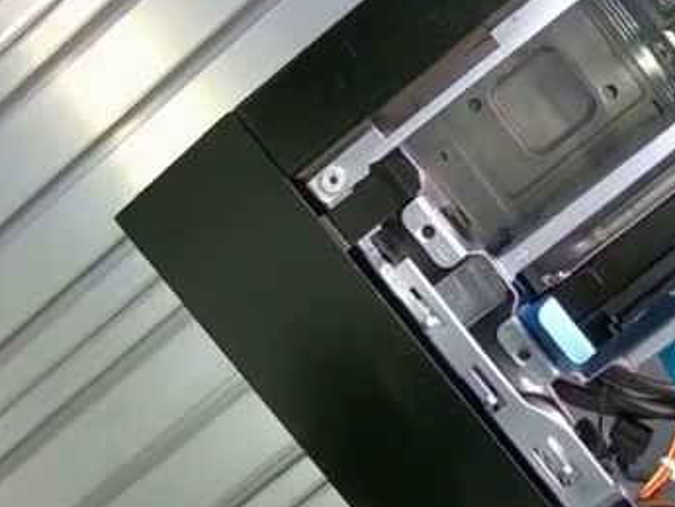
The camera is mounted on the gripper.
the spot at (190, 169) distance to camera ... 17 cm
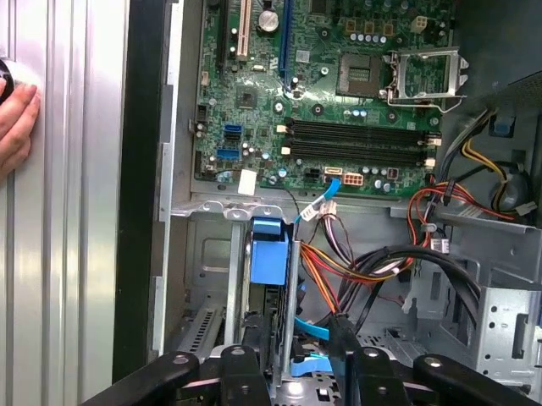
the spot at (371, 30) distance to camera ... 33 cm
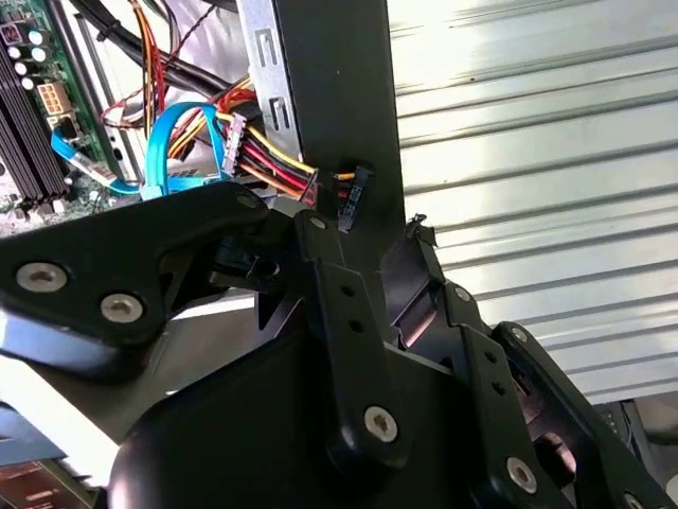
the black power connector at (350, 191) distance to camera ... 16 cm
